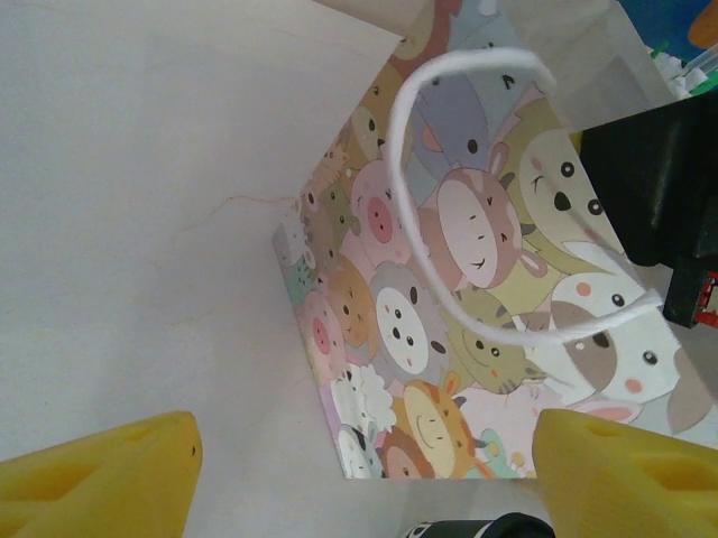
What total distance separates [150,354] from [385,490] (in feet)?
0.692

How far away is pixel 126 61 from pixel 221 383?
11.41 inches

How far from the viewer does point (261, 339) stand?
0.351m

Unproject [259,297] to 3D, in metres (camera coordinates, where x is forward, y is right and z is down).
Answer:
(0.363, -0.082, 0.024)

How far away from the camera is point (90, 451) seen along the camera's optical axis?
0.240 ft

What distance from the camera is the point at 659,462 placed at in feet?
0.230

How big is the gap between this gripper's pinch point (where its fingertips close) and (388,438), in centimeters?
20.5

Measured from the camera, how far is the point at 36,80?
0.338 m

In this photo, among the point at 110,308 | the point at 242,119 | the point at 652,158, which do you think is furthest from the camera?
the point at 242,119

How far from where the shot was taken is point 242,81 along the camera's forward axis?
1.425 ft

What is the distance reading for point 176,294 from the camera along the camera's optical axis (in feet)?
1.088

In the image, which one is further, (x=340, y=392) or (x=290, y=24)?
(x=290, y=24)

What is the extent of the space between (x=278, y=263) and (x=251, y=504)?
0.609 feet

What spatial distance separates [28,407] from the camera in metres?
0.266

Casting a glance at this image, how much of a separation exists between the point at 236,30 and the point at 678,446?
1.651ft

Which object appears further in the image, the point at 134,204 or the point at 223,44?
the point at 223,44

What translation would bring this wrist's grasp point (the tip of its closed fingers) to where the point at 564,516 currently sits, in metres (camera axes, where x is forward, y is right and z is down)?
(-0.012, 0.037, 0.012)

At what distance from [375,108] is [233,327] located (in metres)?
0.202

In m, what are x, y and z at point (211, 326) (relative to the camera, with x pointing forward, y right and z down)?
(0.336, -0.113, 0.044)

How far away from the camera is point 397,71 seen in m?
0.213

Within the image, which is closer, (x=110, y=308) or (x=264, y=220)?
(x=110, y=308)

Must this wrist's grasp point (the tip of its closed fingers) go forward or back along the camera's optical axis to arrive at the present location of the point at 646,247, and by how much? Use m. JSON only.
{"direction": "forward", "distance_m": 0.066}

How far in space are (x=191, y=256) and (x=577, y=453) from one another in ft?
1.060

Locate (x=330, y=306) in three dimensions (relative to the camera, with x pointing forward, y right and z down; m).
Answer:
(0.317, -0.021, 0.027)

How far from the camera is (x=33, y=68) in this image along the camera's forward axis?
33.9cm

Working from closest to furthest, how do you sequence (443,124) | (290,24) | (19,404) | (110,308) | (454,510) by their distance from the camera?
(443,124) < (19,404) < (110,308) < (454,510) < (290,24)

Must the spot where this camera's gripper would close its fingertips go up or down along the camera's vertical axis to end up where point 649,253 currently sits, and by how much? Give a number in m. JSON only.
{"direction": "up", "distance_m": 0.040}
